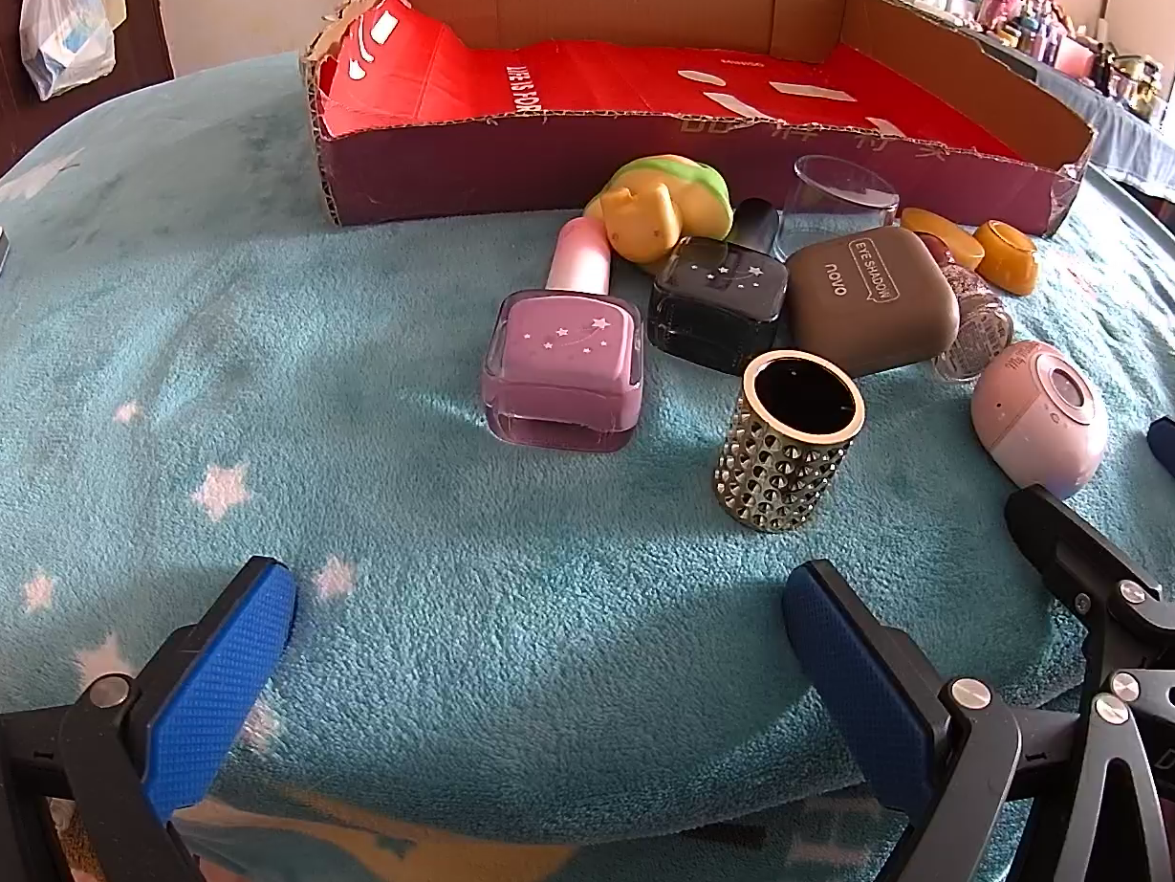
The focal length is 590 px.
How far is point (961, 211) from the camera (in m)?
0.210
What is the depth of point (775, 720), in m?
0.088
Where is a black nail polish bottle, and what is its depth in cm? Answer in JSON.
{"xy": [719, 295], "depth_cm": 14.3}
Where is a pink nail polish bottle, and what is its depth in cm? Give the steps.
Pixel: (565, 351)
Endpoints: (495, 327), (640, 337)
Size in pixels = √((640 − 495)² + (337 − 327)²) = 145 px
Real size ≈ 3.3 cm
Depth = focal length × real size / size in pixels = 590 × 3.3 / 145 = 13.4 cm
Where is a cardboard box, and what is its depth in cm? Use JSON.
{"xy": [570, 27], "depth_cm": 36.8}
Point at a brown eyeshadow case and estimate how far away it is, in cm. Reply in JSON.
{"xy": [867, 298], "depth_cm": 13.7}
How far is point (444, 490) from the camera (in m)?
0.124
